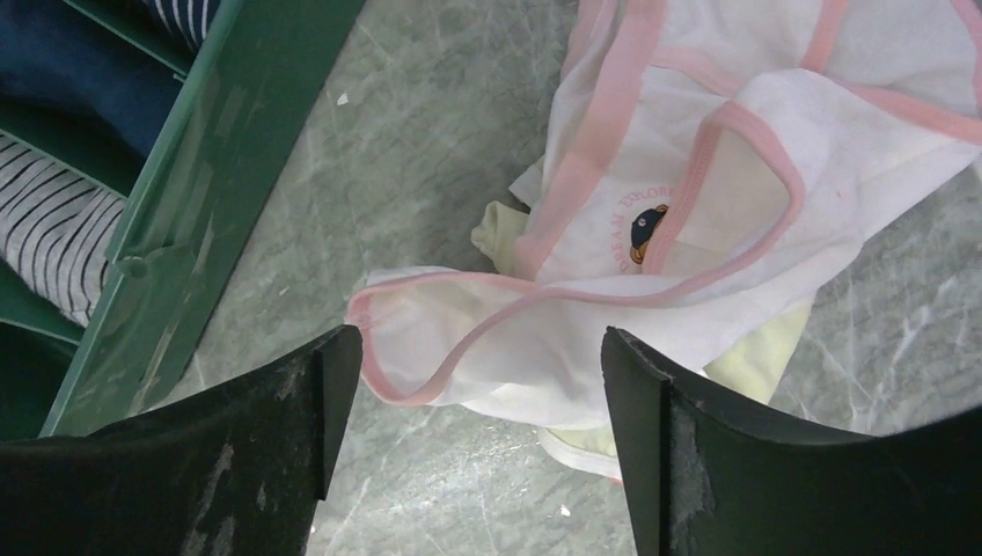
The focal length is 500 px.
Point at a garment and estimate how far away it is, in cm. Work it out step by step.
Position in the image: (59, 211)
Edge pixels: (20, 276), (72, 173)
Size in pixels = sqrt((72 - 20)^2 + (276 - 173)^2) = 115 px
Real size: about 4.5 cm
Distance = focal length * real size / size in pixels = 500 * 4.5 / 115 = 19.6 cm
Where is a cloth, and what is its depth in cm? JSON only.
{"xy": [775, 116], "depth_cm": 15.6}
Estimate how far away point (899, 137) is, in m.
0.196
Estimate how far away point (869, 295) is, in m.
0.213
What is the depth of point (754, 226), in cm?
16.4
